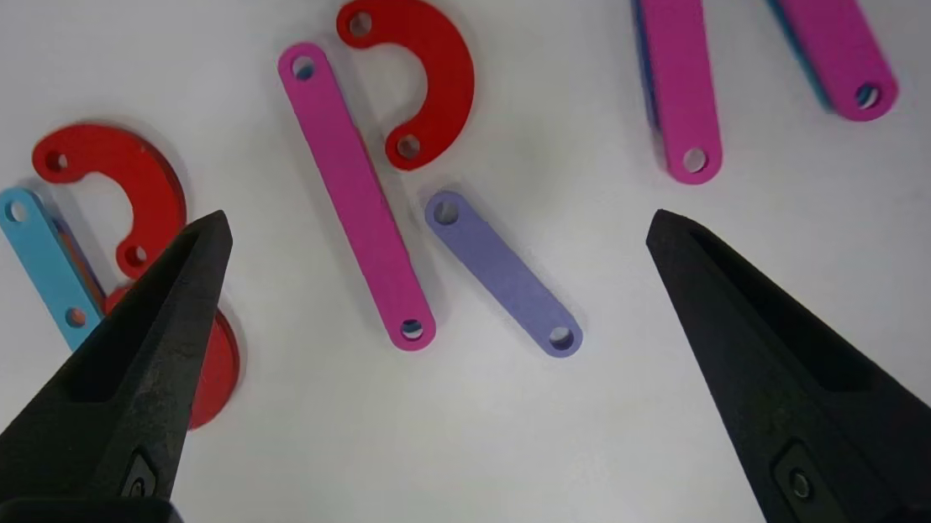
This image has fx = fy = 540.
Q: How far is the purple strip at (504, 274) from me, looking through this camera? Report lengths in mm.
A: 223
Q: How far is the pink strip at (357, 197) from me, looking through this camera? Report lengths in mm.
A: 216
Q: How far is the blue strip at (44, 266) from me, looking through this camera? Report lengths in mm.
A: 229
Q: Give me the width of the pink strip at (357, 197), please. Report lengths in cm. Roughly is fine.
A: 2
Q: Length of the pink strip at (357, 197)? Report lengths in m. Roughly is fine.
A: 0.13
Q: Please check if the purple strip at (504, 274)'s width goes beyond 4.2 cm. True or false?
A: false
